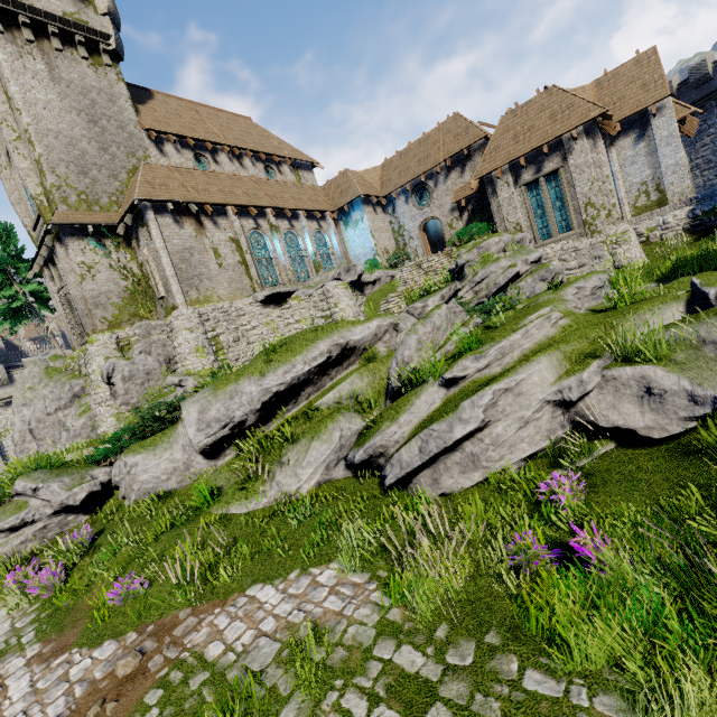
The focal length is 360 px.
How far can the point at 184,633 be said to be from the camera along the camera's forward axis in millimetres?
5461

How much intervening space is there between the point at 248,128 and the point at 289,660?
119ft

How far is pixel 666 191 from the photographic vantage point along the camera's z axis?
19469 millimetres

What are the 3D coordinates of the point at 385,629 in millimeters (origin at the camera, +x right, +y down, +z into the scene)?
(339, 3340, 4426)

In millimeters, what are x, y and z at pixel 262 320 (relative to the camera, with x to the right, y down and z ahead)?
(-5711, -2238, 21375)

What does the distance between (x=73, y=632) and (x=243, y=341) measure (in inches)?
607

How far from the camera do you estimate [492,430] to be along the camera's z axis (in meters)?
6.51

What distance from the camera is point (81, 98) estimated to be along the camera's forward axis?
20.0 meters

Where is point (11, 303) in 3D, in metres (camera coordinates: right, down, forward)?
(-23.21, -3.71, 24.00)

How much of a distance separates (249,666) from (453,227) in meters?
27.6

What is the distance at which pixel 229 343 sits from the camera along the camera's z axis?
19766 millimetres

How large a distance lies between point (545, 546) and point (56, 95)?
2868 centimetres

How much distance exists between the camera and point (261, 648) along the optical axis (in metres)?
4.73

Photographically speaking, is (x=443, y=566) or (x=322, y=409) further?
(x=322, y=409)

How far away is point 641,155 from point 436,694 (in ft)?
86.7

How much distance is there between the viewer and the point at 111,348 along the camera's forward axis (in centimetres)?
1816

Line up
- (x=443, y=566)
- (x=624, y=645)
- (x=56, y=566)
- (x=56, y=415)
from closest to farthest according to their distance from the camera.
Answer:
(x=624, y=645) < (x=443, y=566) < (x=56, y=566) < (x=56, y=415)

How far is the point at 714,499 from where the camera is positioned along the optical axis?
426 centimetres

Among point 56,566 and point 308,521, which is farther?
point 56,566

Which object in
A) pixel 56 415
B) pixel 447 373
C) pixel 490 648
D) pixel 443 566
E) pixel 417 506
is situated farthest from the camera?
pixel 56 415

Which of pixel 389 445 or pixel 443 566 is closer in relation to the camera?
pixel 443 566

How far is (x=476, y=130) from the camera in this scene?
24.3m

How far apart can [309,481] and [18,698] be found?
5.55 metres
